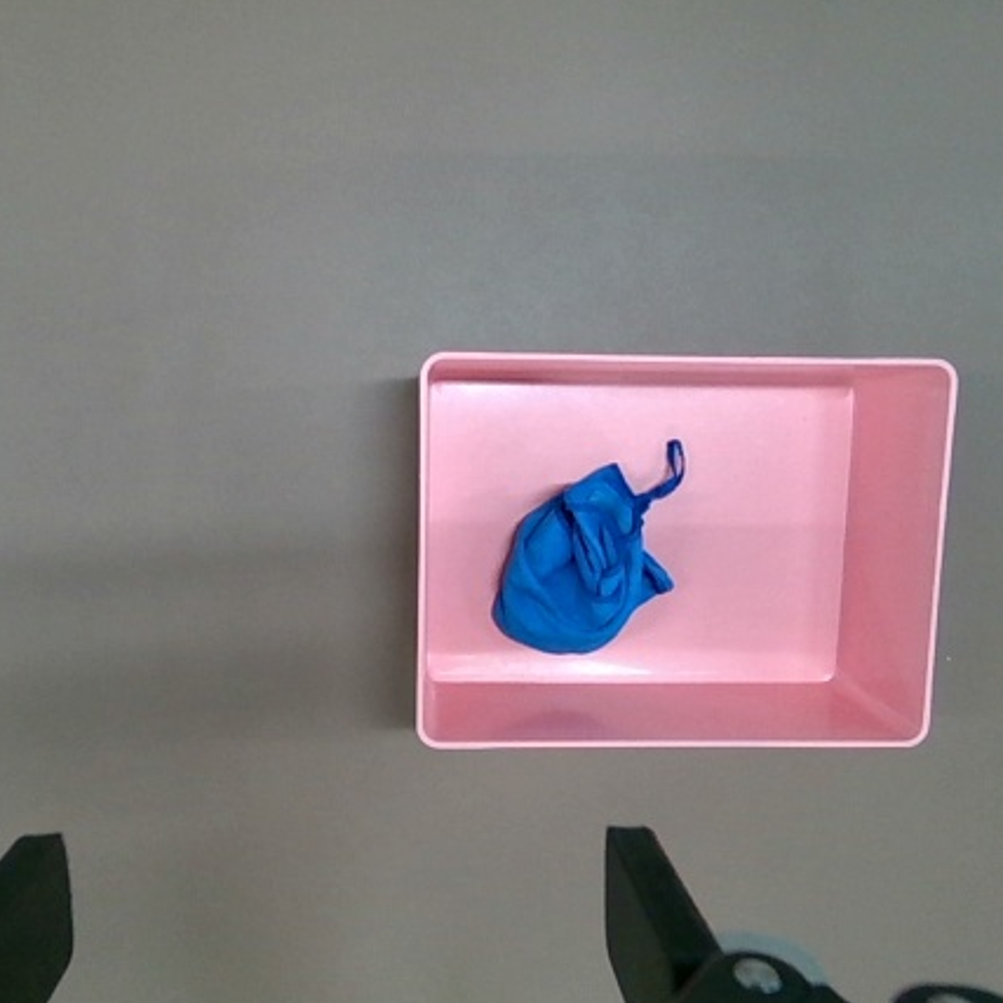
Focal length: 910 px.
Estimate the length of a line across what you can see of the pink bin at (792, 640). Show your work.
True span: about 33.2 cm
Opposite edges: (422, 550), (941, 556)
Span in pixels = sqrt((941 - 422)^2 + (556 - 550)^2) = 519 px
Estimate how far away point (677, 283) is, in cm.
62.0
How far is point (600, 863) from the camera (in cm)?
67.4
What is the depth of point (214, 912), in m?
0.677
